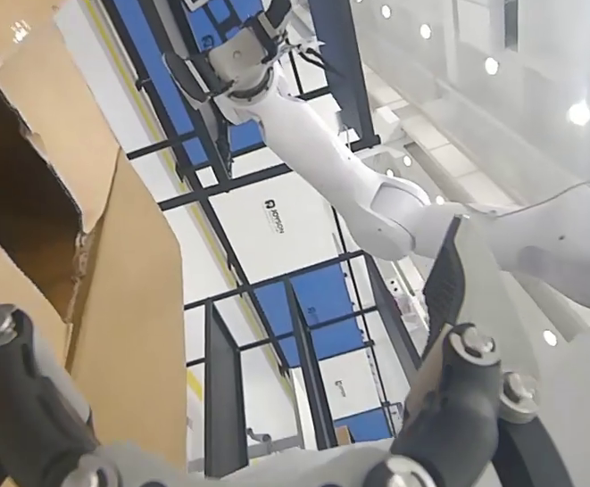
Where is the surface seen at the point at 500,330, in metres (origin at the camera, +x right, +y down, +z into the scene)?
(0.043, 0.018, 0.097)

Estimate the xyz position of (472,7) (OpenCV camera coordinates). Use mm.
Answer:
(1978, -2605, 4670)

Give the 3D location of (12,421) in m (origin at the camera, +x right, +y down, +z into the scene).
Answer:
(-0.044, 0.028, 0.063)

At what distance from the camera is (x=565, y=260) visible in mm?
512

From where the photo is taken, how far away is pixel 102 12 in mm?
2654

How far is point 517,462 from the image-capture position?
0.266 feet

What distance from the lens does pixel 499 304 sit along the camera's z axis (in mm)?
105

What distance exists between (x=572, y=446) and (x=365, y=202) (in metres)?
0.368

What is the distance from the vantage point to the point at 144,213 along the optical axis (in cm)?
34.3

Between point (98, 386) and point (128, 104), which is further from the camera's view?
point (128, 104)

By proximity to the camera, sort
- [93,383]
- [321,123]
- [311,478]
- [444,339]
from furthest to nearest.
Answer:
[321,123]
[93,383]
[444,339]
[311,478]

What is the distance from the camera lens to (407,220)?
0.631m

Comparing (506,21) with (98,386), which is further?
(506,21)

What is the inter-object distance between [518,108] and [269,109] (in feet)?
17.405

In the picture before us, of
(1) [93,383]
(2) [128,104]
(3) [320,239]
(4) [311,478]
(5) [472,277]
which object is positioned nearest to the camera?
(4) [311,478]

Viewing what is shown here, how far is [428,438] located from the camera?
0.226 ft

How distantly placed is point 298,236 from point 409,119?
3.102 metres

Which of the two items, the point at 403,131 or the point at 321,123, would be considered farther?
the point at 403,131

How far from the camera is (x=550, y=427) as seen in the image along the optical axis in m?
0.381

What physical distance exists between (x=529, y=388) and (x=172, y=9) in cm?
110.4

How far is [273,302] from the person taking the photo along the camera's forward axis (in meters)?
4.003

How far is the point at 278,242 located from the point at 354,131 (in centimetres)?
283.9

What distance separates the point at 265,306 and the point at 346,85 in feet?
10.589
